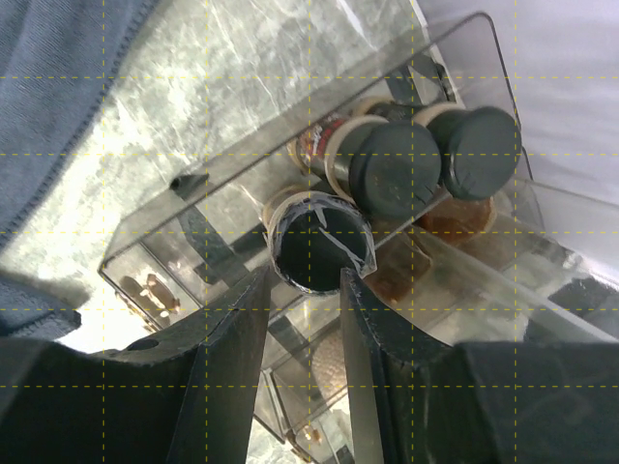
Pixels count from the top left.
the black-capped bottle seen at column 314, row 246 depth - 15.6 cm
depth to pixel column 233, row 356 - 9.3 cm
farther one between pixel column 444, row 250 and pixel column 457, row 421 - pixel column 444, row 250
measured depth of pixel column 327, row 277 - 15.5 cm
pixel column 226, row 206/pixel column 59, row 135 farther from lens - pixel column 226, row 206
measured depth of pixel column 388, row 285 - 25.0 cm
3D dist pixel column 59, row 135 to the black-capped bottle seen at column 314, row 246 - 14.5 cm
